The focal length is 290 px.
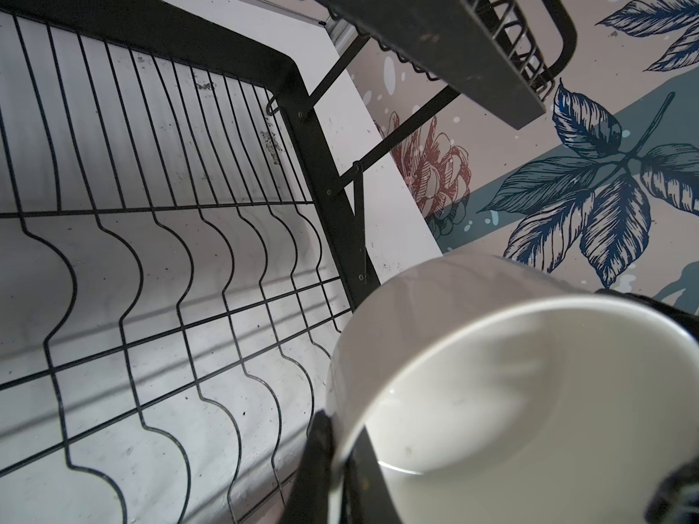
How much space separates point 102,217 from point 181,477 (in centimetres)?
17.7

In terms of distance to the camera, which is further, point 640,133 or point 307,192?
point 640,133

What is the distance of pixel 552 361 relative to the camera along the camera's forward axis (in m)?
0.127

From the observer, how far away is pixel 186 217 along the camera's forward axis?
243 millimetres

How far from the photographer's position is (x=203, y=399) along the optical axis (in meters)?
0.208

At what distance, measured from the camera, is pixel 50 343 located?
0.554 feet

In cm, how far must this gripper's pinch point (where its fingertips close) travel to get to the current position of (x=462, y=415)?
6.7

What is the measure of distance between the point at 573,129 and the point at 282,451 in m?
0.578

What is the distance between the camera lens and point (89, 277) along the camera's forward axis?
0.189 metres

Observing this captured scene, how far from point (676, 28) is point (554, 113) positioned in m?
0.140

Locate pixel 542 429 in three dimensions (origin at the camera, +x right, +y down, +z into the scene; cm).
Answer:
(8.2, 6.7, 13.2)

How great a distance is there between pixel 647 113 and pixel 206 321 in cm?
61.1

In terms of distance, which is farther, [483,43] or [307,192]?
[307,192]

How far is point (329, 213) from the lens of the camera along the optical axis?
33.3cm

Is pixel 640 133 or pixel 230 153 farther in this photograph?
pixel 640 133

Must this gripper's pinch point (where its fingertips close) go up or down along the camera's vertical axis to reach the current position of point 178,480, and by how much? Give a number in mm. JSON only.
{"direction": "down", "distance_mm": 86}

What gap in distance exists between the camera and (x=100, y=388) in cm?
17.8

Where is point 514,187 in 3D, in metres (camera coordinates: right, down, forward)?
(0.299, -0.129, 0.549)

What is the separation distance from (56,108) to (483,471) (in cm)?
34.1

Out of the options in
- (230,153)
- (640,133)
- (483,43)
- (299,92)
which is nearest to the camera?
(483,43)

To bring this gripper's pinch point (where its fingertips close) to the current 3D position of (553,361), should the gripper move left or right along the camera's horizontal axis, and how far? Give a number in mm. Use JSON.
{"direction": "right", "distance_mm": 90}

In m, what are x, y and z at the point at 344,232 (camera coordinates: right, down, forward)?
(-0.006, -0.030, 0.322)

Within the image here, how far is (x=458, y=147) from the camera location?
57.8cm

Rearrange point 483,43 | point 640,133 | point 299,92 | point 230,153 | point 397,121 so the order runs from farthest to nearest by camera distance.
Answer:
1. point 397,121
2. point 640,133
3. point 299,92
4. point 230,153
5. point 483,43

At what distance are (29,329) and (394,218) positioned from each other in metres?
0.447

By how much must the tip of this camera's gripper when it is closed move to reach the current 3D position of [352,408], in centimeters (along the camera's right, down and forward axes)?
(0.6, -1.6, -2.3)

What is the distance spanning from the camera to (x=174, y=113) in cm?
25.8
